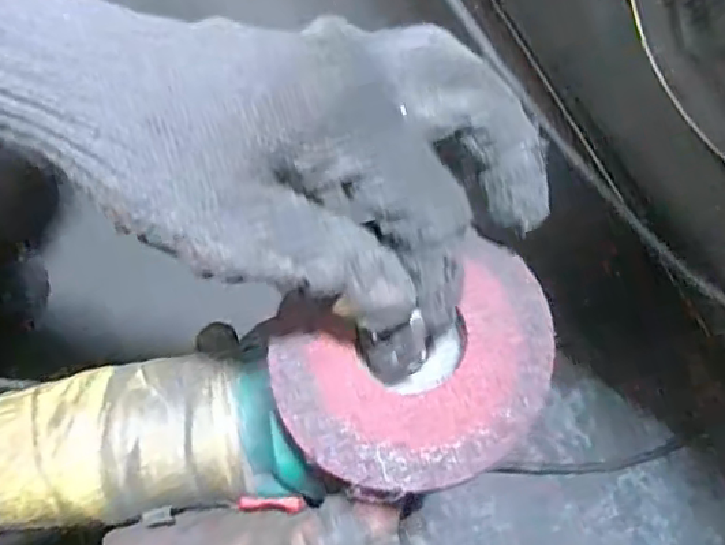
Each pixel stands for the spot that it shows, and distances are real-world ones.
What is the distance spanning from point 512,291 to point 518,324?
0.039ft

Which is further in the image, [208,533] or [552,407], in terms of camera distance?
[552,407]

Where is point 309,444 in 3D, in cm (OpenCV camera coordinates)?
(-1.6, 5.4, 25.4)

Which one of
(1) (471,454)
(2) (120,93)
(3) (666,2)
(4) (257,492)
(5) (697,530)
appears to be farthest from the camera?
(5) (697,530)

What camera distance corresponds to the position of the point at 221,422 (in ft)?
0.969

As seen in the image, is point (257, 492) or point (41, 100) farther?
point (257, 492)

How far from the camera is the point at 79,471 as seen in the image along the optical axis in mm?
300

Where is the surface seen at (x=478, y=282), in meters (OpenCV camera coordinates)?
(0.041, 0.003, 0.262)

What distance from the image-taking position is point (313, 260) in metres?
0.217

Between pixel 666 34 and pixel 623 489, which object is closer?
pixel 666 34

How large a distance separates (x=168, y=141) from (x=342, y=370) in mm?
100

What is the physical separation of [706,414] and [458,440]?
449mm

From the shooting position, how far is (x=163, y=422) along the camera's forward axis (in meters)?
0.299

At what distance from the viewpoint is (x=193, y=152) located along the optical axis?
0.201m

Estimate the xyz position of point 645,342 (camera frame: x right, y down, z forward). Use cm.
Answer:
(24.1, 5.9, 63.1)

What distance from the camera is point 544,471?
62.9cm

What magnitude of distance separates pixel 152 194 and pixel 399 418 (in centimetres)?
10.5

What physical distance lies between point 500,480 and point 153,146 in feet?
1.671

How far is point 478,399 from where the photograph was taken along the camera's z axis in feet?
0.817

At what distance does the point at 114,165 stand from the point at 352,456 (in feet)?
0.374

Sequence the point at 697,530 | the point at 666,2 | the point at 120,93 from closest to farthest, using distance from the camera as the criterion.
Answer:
1. the point at 120,93
2. the point at 666,2
3. the point at 697,530

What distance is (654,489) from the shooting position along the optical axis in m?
0.615

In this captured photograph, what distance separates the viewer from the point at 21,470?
30.2cm
